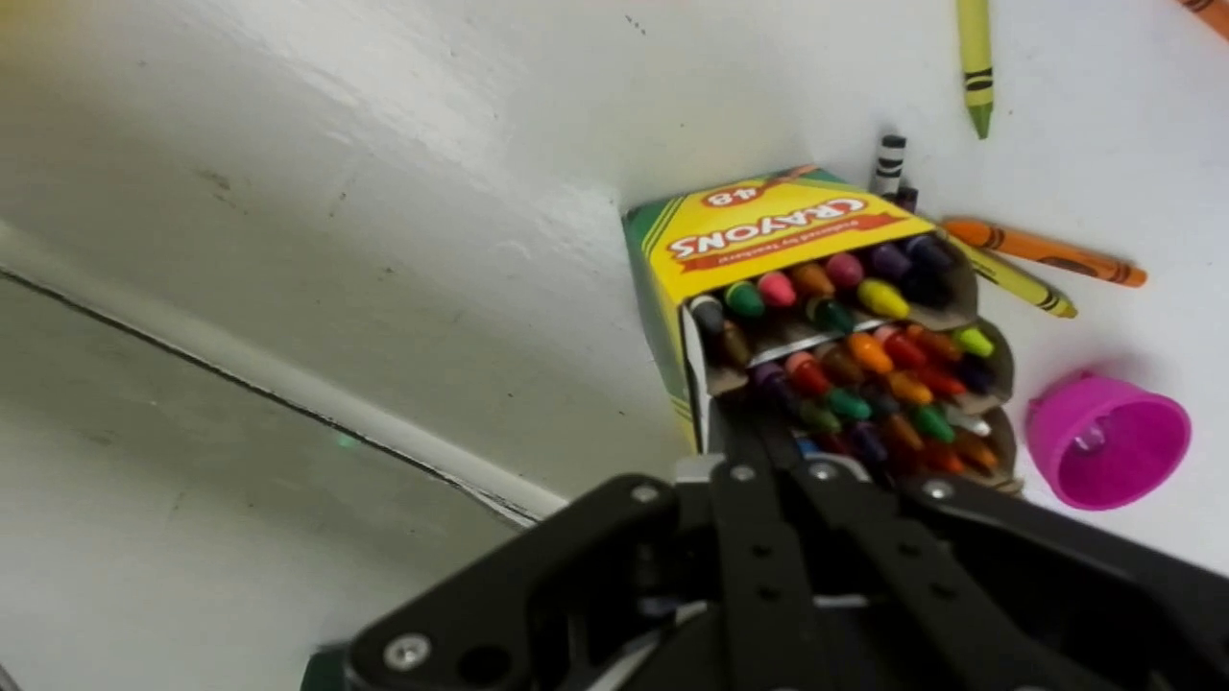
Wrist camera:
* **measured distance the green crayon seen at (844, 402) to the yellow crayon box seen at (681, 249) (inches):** 2.7
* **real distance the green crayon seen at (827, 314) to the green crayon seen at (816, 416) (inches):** 1.0
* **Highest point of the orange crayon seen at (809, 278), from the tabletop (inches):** 4.0
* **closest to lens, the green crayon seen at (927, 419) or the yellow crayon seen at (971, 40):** green crayon
